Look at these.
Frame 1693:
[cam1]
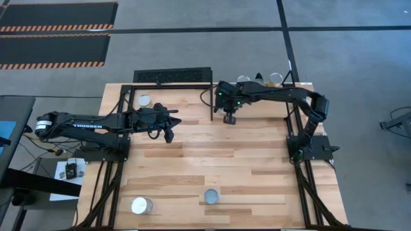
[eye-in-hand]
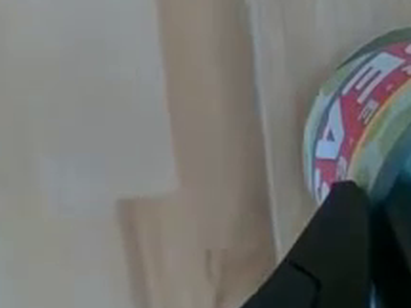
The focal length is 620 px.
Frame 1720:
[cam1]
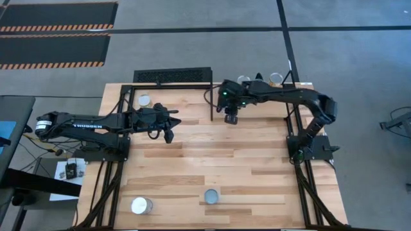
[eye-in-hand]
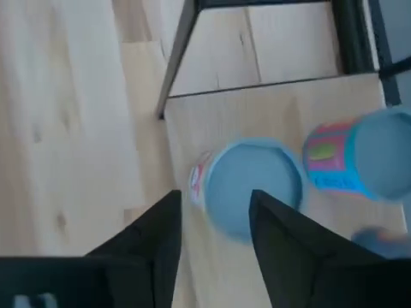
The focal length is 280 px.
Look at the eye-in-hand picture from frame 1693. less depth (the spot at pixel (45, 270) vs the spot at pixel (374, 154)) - The spot at pixel (374, 154).
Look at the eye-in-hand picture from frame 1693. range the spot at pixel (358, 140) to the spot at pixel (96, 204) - 12 cm.
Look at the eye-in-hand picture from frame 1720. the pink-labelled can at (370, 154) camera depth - 19 cm.
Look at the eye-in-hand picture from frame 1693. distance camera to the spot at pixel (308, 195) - 16 cm.
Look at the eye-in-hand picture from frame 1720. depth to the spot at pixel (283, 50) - 29 cm.
